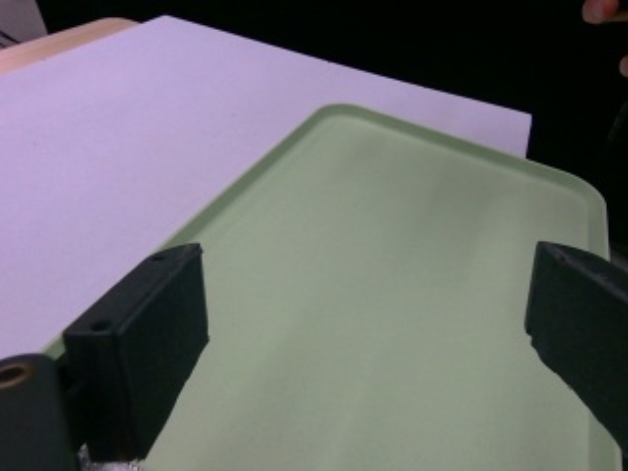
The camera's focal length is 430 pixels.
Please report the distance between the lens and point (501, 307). 27.4 cm
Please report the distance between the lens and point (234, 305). 26.0 cm
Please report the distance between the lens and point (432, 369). 23.7 cm
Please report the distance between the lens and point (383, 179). 37.1 cm
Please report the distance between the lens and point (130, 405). 6.7 cm
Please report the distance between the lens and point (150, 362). 7.2 cm
